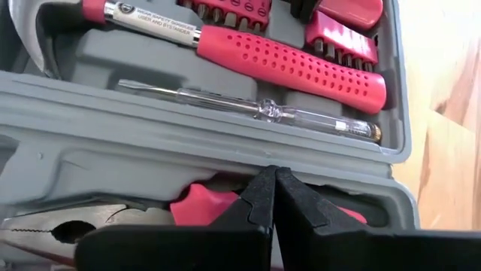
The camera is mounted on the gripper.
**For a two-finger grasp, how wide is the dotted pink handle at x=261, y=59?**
1.9 centimeters, roughly.

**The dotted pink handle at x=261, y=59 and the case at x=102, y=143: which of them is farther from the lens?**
I think the dotted pink handle.

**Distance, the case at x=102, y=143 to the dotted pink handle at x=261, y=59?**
Roughly 7.6 centimeters in a straight line.

